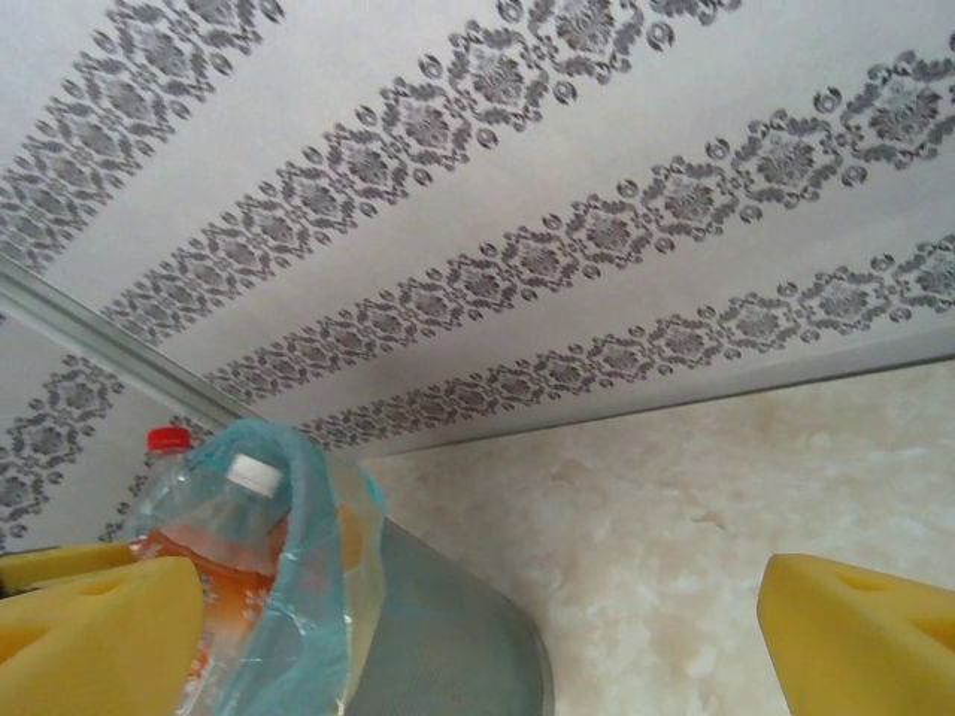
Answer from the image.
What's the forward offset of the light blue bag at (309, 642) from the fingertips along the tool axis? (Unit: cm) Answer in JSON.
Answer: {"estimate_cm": 13}
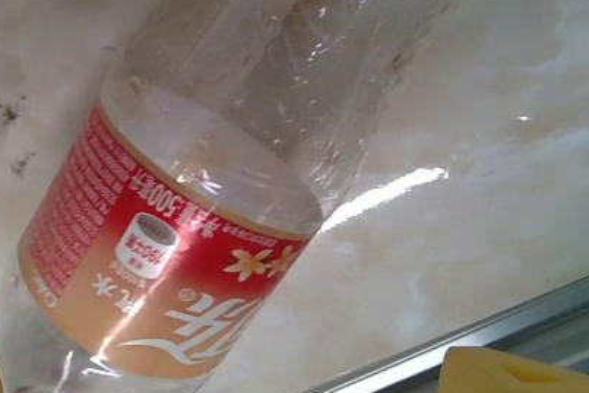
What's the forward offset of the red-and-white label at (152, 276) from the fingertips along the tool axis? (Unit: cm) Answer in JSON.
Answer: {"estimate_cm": 3}
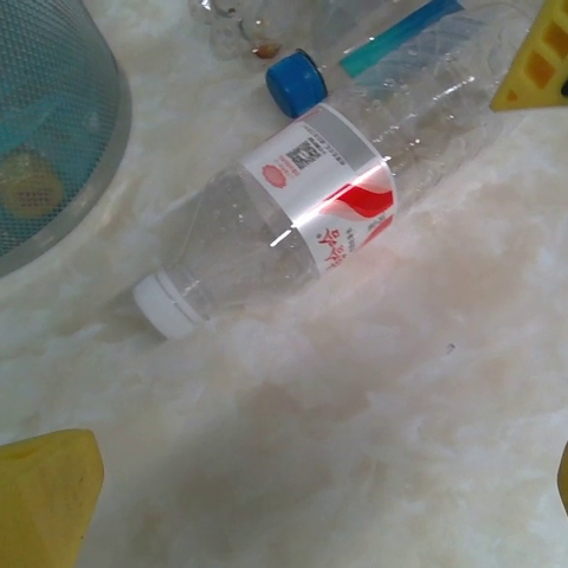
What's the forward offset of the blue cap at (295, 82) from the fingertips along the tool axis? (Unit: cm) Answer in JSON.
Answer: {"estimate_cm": 20}
